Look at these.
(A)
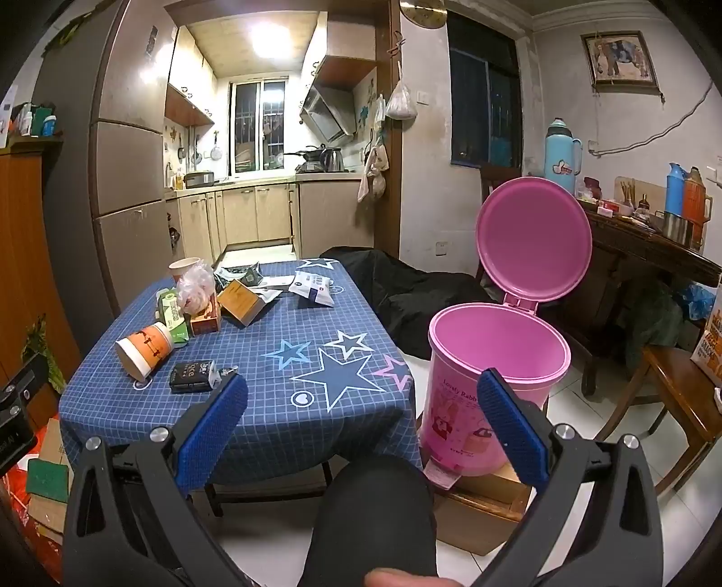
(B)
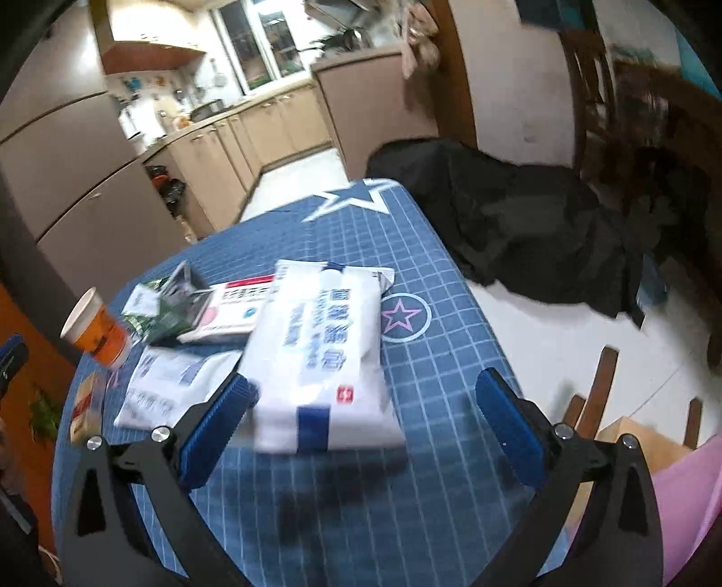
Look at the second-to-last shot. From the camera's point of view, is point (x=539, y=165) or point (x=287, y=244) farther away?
point (x=287, y=244)
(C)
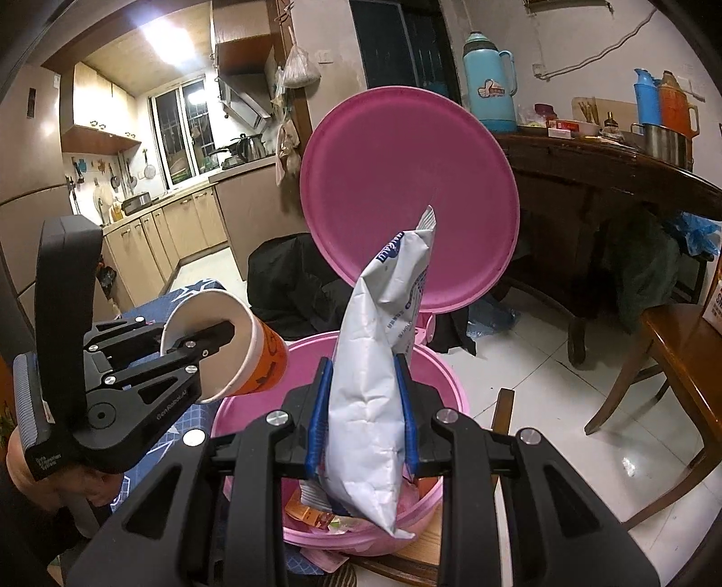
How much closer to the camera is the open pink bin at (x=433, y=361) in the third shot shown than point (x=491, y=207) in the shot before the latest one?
0.53 m
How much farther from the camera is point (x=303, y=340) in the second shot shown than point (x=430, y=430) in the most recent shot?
0.06 m
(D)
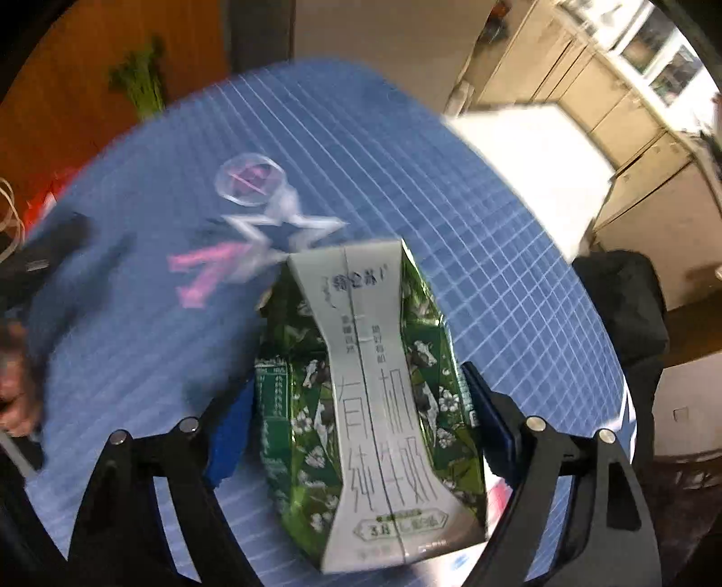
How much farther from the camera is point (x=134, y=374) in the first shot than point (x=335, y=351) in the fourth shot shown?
0.20 m
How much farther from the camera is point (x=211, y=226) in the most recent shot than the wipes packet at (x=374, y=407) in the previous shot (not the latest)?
0.06 m
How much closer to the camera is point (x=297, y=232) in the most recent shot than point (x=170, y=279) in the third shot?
2.04 m
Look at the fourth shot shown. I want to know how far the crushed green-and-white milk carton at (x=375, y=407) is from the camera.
0.09 m
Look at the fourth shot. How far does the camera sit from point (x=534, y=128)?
1.24 m
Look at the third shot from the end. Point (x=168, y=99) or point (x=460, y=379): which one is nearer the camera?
point (x=460, y=379)
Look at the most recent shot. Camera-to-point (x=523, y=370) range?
0.15 m
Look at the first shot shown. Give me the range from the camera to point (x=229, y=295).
0.46 m
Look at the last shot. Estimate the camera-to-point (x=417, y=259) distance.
0.16 m
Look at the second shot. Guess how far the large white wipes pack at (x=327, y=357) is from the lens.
0.13 m
